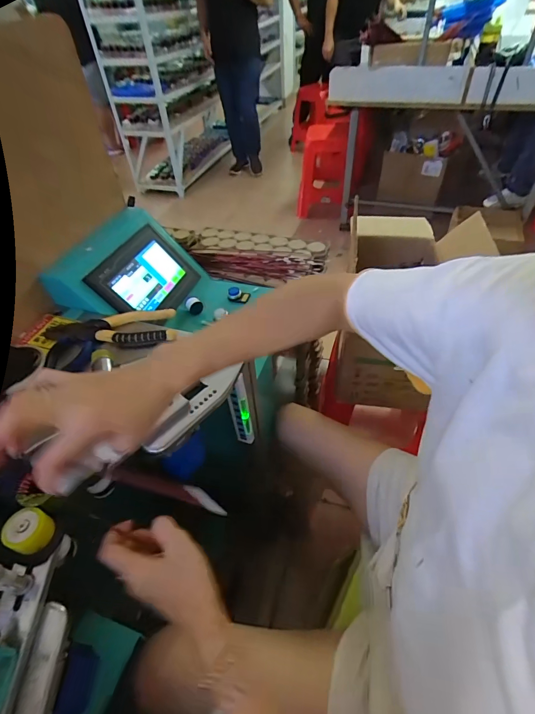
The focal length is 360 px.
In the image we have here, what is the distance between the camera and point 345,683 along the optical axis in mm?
422

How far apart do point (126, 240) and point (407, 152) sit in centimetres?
216.0

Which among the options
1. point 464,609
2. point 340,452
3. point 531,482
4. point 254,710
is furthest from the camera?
point 340,452

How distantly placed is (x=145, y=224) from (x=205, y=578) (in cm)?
62.8

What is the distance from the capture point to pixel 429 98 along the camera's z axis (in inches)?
62.84

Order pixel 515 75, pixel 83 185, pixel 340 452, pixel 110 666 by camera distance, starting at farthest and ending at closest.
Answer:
pixel 515 75 → pixel 340 452 → pixel 83 185 → pixel 110 666

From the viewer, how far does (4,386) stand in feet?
1.624

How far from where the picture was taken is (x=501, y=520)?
22.7 cm

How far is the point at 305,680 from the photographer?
1.374 ft

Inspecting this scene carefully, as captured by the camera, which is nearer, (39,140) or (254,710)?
(254,710)

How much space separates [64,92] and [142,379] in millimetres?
502

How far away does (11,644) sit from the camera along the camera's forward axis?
0.301 meters

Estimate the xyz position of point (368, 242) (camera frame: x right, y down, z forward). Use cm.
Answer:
(26.5, -30.1, 94.2)

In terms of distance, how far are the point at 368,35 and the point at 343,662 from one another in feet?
7.810

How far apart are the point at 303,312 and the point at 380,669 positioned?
16.28 inches

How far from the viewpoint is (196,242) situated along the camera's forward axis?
1014 millimetres

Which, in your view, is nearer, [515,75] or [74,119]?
[74,119]

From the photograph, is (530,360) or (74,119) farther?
(74,119)

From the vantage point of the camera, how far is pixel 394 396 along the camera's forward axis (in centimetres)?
77.0

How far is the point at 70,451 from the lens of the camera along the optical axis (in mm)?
294

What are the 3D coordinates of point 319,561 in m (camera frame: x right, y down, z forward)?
(0.152, 0.601, 1.075)

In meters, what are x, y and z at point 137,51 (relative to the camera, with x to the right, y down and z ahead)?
(-0.784, -1.841, 2.165)

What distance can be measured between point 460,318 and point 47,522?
16.01 inches
